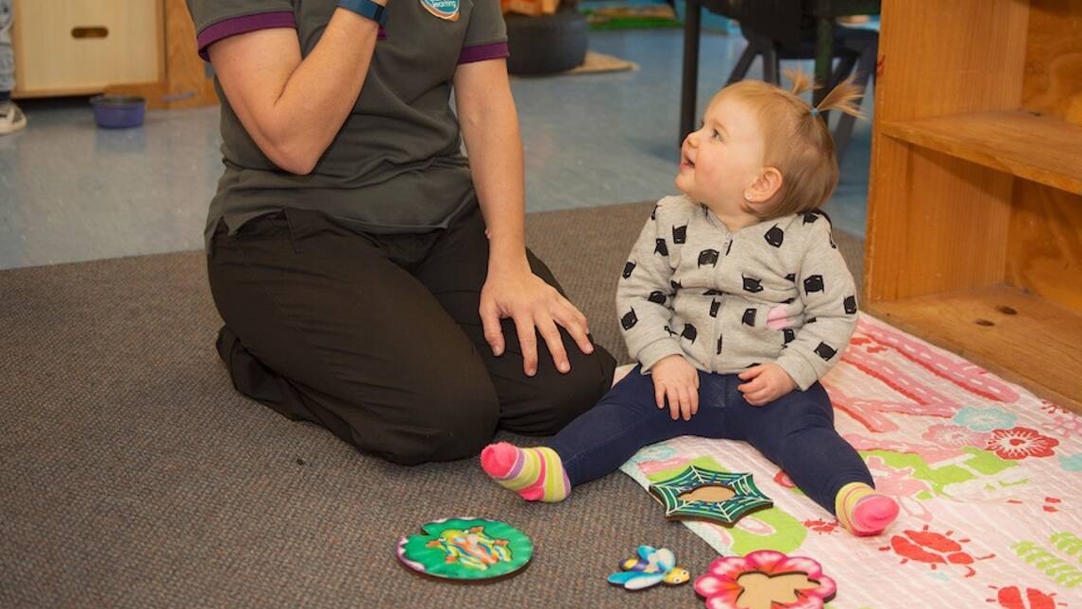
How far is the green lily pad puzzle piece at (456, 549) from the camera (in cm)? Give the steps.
Opposite edges: (396, 549), (533, 549)
Actual span ≈ 17.1 cm
Span in the image = 533 - 396 = 137 px
Focal length ≈ 1370 px
Depth = focal length * actual span / span in the image = 1370 * 17.1 / 137 = 171.0 cm
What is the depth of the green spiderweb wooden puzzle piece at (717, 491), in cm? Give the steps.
Opposite edges: (648, 489), (772, 502)
Actual span ≈ 17.0 cm
Span in the image = sqrt((772 - 648)^2 + (502 - 489)^2) = 125 px
Depth = focal length * actual span / span in the image = 1370 * 17.0 / 125 = 186.3 cm
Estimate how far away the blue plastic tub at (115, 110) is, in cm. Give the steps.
Opposite edges: (92, 111), (146, 113)
Actual span ≈ 15.9 cm
Span in the image = sqrt((146 - 92)^2 + (113 - 111)^2) = 54 px
Depth = focal length * actual span / span in the image = 1370 * 15.9 / 54 = 403.4 cm
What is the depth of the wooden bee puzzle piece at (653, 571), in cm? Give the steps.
Opposite edges: (607, 580), (686, 570)
Actual span ≈ 9.8 cm
Span in the image = sqrt((686 - 607)^2 + (580 - 570)^2) = 80 px
Depth = focal length * actual span / span in the image = 1370 * 9.8 / 80 = 167.8 cm
